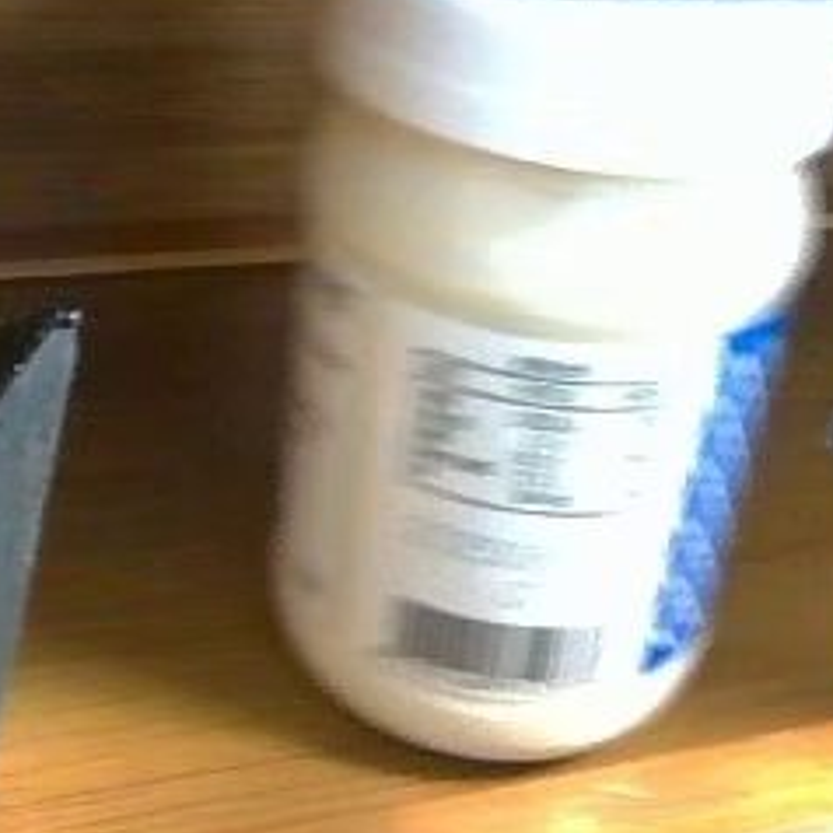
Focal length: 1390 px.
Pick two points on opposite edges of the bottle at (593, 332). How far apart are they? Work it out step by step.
True size ≈ 5.5 cm
Endpoints: (300, 297), (779, 355)
Apparent size = √((779 - 300)² + (355 - 297)²) = 482 px
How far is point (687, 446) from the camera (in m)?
0.15
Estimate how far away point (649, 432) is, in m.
0.15
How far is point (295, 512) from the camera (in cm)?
17.7
